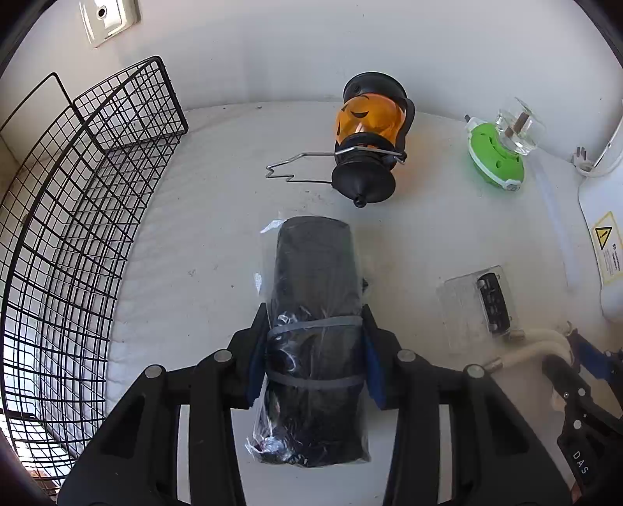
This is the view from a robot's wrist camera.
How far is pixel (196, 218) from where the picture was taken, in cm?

15.4 cm

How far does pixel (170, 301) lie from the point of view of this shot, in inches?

5.1 in

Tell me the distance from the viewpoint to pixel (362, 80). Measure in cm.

15.1 cm

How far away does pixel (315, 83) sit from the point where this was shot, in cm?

20.6 cm

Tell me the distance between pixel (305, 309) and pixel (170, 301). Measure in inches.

3.7 in

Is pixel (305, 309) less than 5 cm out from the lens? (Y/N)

N

